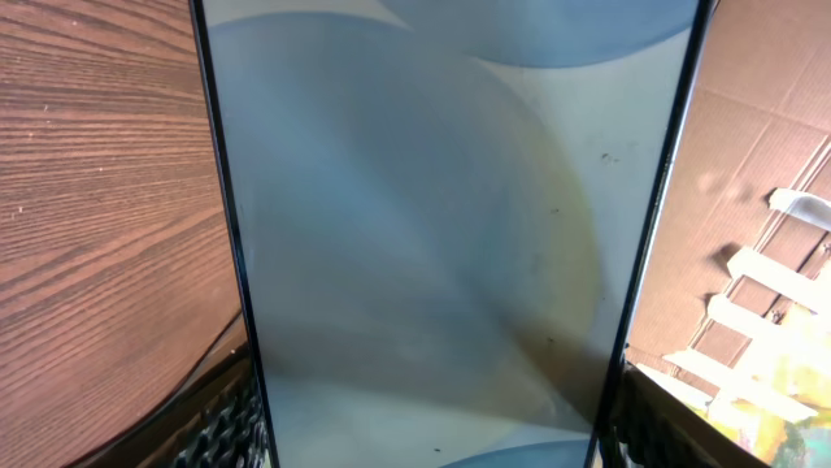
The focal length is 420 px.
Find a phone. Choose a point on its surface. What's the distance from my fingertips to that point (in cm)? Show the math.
Where the fingertips would meet: pixel (412, 384), depth: about 9.5 cm
Phone: pixel (446, 131), depth: about 6.9 cm
Ahead = object depth - fingertip depth = 6.9 - 9.5 = -2.6 cm
Right of the fingertips: about 0.6 cm
Down from the fingertips: about -5.1 cm
Straight-line distance = sqrt(ahead^2 + right^2 + down^2) = sqrt((-2.6)^2 + 0.6^2 + (-5.1)^2) = 5.8 cm
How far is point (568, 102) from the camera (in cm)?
6.7
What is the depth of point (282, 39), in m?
0.064
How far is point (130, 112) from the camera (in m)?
0.235
